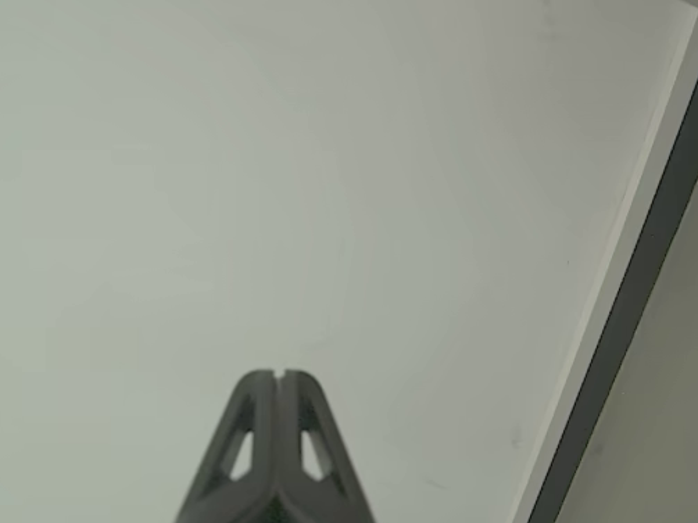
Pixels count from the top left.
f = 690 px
**Question:** what depth is pixel [690, 126] at
**Answer:** roughly 718 mm

**Question:** Determine whether pixel [115, 380] is positioned at a distance of less than 990 mm from the camera. Yes or no?
**Answer:** yes

**Question:** Tell me how far into the scene pixel [22, 132] sits, measured from the camera.
**Answer:** roughly 630 mm

**Question:** If I'm looking through this camera, how far away is pixel [308, 153]?
**Answer:** roughly 678 mm

**Question:** At what distance from the camera does pixel [460, 182] appear?
**Answer:** roughly 714 mm

**Question:** How far off is pixel [440, 451] from whoever took this picture?
**Answer:** roughly 862 mm

**Question:** What depth would a depth sensor at the camera report for pixel [81, 519]?
**Answer:** roughly 829 mm

